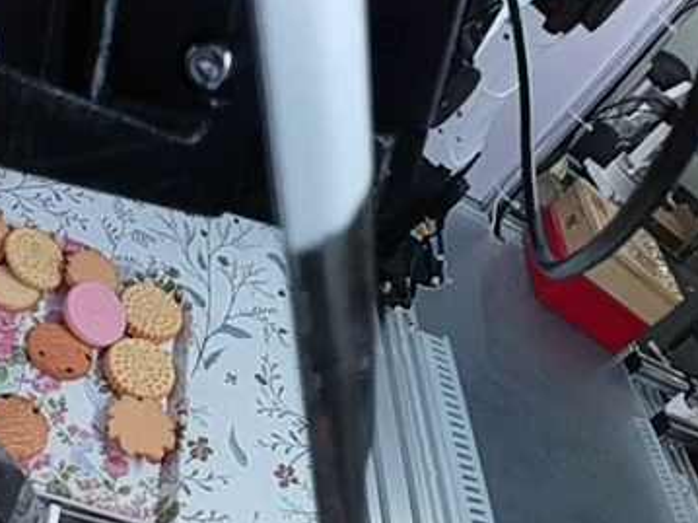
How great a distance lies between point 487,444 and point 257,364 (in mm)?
233

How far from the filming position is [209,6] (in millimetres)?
82

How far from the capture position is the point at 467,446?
0.57 m

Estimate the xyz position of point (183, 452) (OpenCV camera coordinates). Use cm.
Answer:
(-10.3, 12.0, 39.6)

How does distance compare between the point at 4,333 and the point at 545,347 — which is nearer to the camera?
the point at 4,333

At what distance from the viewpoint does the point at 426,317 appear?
26.53 inches

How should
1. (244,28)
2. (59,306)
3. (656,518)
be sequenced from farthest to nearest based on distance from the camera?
(656,518) → (59,306) → (244,28)

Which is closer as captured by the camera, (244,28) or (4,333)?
(244,28)

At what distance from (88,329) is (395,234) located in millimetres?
358

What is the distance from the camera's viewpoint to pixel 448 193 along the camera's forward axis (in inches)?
24.74

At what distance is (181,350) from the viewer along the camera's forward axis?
1.443 ft

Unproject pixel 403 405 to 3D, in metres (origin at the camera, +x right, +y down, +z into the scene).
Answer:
(0.046, 0.122, 0.555)

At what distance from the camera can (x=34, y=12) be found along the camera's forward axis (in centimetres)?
8.2

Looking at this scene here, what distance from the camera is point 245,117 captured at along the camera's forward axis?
0.292 feet

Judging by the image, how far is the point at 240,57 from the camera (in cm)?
8.6

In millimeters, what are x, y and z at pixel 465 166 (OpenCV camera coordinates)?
(110, -89, 613)

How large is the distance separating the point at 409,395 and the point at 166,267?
0.768 feet

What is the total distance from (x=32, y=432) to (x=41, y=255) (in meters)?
0.13

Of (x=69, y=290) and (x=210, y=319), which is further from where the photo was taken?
(x=210, y=319)

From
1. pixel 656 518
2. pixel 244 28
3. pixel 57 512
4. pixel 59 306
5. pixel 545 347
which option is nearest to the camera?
pixel 244 28

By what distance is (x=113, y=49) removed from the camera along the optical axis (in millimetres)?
85

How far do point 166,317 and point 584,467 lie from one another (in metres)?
0.46

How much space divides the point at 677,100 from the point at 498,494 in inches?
25.44
